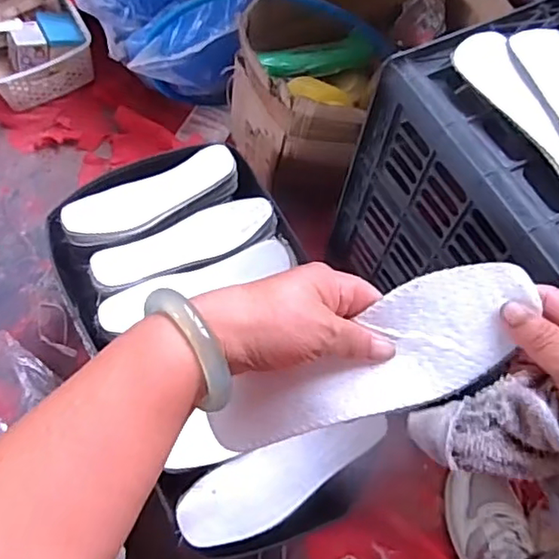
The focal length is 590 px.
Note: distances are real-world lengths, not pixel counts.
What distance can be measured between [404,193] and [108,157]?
0.608 metres

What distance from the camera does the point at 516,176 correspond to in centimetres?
46.5

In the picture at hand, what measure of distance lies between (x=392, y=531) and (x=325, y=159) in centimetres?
49.6

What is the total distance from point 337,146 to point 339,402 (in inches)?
19.55

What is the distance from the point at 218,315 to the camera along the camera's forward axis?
0.320 metres

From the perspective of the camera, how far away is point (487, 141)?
47.4cm

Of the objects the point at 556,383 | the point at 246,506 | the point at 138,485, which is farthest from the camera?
the point at 246,506

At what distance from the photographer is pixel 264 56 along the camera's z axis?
837 mm

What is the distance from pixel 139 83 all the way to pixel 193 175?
1.339 feet

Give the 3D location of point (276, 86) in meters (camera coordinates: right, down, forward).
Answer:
(-0.004, -0.246, 0.733)

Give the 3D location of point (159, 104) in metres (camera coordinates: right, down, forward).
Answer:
(-0.224, -0.327, 1.067)

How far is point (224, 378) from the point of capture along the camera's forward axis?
32.0 cm

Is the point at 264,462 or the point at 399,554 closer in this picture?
the point at 264,462

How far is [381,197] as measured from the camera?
0.623 meters

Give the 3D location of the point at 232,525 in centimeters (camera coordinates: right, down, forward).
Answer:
(-4.8, 24.2, 60.0)

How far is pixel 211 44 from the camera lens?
915 millimetres

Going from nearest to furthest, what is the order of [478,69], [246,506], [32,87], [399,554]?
[478,69] < [246,506] < [399,554] < [32,87]

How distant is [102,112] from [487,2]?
655mm

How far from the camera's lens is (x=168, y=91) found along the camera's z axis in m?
0.982

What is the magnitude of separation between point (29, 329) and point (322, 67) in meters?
0.581

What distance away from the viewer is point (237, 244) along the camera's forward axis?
0.726m

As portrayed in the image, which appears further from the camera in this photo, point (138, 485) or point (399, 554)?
point (399, 554)

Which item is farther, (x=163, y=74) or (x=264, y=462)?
(x=163, y=74)
